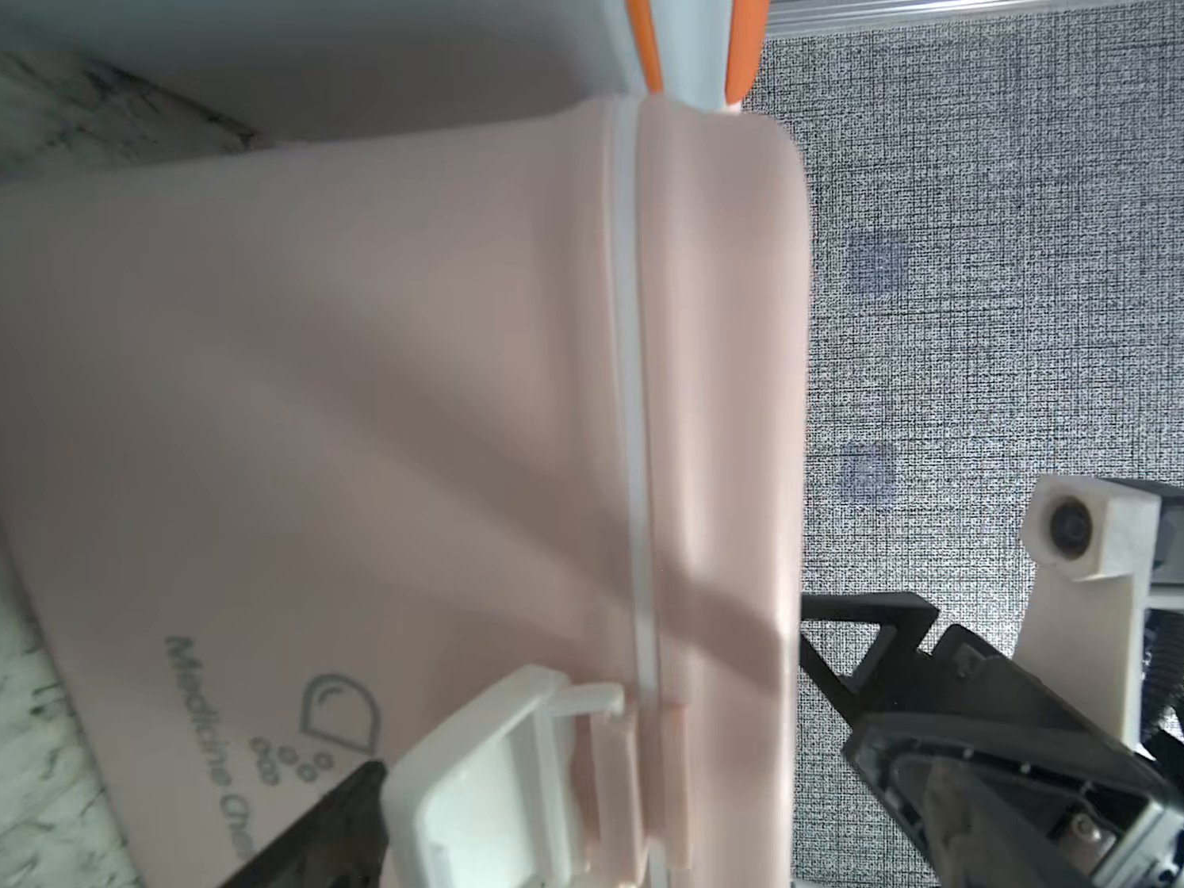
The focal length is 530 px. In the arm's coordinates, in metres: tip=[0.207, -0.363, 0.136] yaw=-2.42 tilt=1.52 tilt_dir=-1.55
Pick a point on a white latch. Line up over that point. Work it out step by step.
White latch: pixel (465, 784)
Spot straight below the gripper: (19, 783)
Error right in the picture ≈ -0.027 m (measured parallel to the ground, though from here the point appears right of the landing spot)
Error up in the picture ≈ 0.003 m
Picture right, in the arm's axes = (cos(yaw), sin(yaw)) = (cos(-2.42), sin(-2.42)) = (-0.751, -0.661)
Picture up, in the arm's axes = (-sin(yaw), cos(yaw)) = (0.661, -0.751)
Move = error right × picture right + error up × picture up = -0.027 × (-0.751, -0.661) + 0.003 × (0.661, -0.751) = (0.022, 0.016) m
Target = tip + move = (0.207, -0.363) + (0.022, 0.016) = (0.229, -0.347) m
Distance to move = √(0.022² + 0.016²) = 0.027 m
Lined up before moving (within 0.02 m)? 0.027 ≥ 0.02, so no
